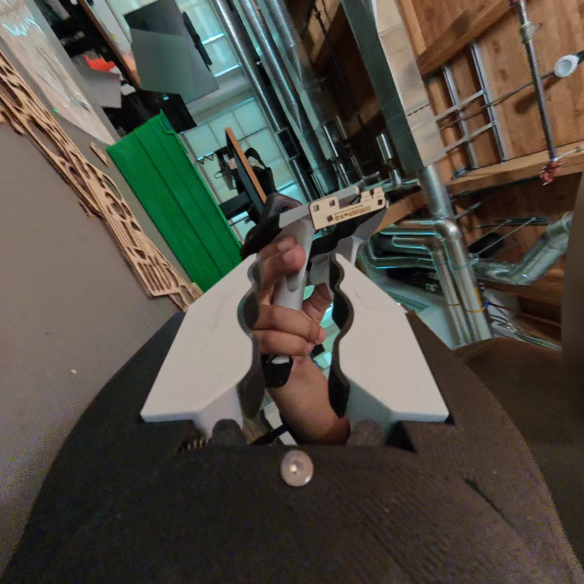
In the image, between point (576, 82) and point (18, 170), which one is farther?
point (576, 82)

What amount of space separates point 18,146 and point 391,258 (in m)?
4.120

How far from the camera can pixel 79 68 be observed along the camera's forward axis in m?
2.366

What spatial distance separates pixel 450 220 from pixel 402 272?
1946 mm

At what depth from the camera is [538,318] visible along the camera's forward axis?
283.5 centimetres

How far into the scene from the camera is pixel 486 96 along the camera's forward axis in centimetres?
239.4

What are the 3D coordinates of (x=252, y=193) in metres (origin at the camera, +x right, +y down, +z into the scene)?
(-0.243, -0.616, 1.675)

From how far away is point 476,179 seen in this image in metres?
2.517

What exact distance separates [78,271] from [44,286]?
40 millimetres

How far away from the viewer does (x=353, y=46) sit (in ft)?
11.177

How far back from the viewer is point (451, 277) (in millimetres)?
2810

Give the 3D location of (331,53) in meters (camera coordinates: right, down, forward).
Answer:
(0.545, -3.265, 3.579)

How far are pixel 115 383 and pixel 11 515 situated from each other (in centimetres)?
7.6

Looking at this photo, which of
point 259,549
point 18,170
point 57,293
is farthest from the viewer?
point 18,170

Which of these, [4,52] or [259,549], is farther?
[4,52]

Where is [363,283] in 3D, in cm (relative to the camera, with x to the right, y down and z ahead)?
(2.9, -0.4, 10.8)

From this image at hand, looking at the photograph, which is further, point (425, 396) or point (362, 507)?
point (425, 396)

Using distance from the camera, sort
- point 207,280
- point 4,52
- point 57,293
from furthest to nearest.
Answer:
1. point 207,280
2. point 4,52
3. point 57,293

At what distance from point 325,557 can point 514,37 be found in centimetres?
339.8

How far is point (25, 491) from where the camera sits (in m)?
0.105

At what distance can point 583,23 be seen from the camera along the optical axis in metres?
1.663

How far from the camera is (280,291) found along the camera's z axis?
234 mm

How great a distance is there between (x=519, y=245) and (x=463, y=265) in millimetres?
950
